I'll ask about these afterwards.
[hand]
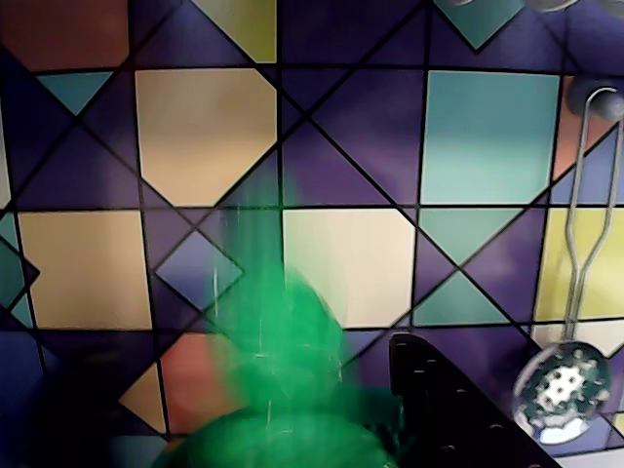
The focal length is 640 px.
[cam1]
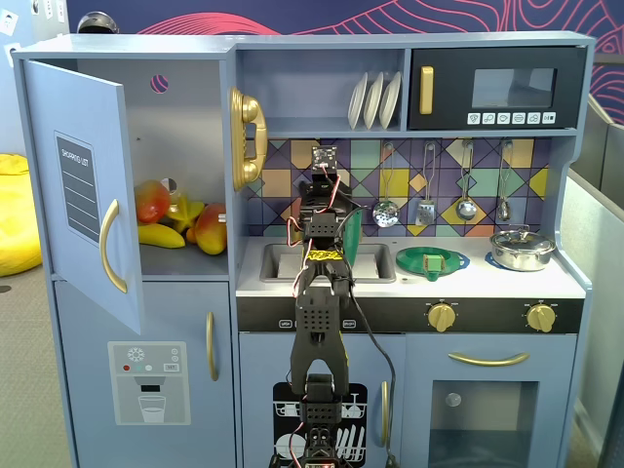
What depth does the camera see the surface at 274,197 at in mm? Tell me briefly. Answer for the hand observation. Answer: 189 mm.
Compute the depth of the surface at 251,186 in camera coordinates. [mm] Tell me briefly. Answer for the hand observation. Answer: I'd estimate 187 mm.
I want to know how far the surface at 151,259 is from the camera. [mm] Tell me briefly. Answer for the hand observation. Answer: It's 192 mm away.
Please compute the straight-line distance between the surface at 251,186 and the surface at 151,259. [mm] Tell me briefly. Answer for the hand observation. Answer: Best guess: 38 mm.
